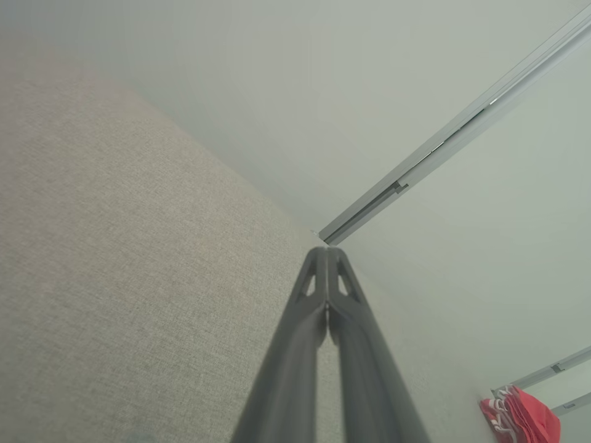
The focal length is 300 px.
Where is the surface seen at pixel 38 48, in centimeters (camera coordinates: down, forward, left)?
(-17.1, 31.2, 25.4)

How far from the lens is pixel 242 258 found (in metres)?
0.30

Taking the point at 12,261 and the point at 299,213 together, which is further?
the point at 299,213

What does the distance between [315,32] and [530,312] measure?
0.94 m

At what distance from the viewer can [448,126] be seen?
61.3cm

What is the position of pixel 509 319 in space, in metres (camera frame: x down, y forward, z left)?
(0.295, 0.850, -0.639)

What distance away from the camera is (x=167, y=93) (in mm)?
639

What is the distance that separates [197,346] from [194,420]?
43 mm

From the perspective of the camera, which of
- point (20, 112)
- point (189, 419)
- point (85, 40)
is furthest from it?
point (85, 40)

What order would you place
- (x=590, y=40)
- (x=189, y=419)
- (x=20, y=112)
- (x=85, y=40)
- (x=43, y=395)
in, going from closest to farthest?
(x=43, y=395)
(x=189, y=419)
(x=20, y=112)
(x=590, y=40)
(x=85, y=40)

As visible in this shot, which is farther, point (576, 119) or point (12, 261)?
point (576, 119)

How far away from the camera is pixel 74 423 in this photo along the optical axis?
14.7 centimetres

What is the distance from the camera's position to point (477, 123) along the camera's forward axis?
1.981ft

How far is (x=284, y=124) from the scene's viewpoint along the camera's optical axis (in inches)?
25.35

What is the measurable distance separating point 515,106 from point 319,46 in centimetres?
40.8

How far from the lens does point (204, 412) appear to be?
0.19 metres

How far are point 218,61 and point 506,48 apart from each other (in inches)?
21.42

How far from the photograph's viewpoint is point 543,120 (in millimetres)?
564

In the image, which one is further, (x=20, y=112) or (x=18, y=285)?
(x=20, y=112)

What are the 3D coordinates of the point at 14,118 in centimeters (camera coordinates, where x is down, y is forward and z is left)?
(-7.6, 23.6, 20.6)

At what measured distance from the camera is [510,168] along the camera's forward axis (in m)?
0.64

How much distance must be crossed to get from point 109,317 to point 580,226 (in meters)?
0.95

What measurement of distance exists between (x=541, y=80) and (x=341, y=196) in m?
0.46
